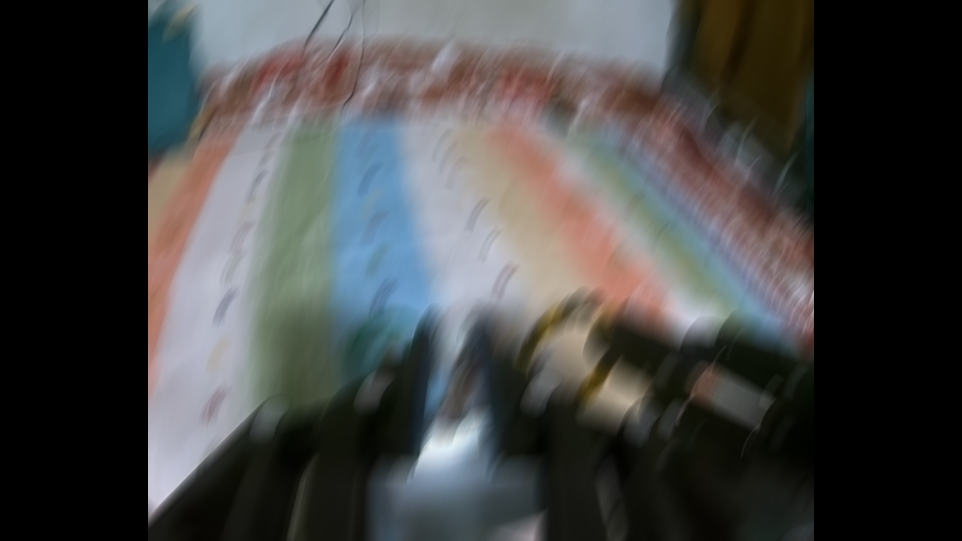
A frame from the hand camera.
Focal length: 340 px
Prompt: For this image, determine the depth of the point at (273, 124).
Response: The photo places the point at (273, 124) at a depth of 56.4 cm.

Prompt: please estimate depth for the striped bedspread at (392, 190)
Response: From where the picture was taken, the striped bedspread at (392, 190) is about 48.8 cm away.

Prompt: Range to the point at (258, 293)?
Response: Looking through the camera, the point at (258, 293) is about 32.2 cm away.

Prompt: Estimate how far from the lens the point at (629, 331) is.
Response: The depth of the point at (629, 331) is 15.5 cm.

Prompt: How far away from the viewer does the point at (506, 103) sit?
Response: The estimated depth of the point at (506, 103) from the camera is 79.3 cm.

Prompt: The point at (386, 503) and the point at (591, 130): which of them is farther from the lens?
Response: Checking the point at (386, 503) against the point at (591, 130), the farther from the camera turns out to be the point at (591, 130).

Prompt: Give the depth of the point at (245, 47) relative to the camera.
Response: The camera depth at the point at (245, 47) is 63.1 cm.

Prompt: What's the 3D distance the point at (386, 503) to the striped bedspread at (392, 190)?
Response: The actual distance between the point at (386, 503) and the striped bedspread at (392, 190) is close to 41.6 cm.

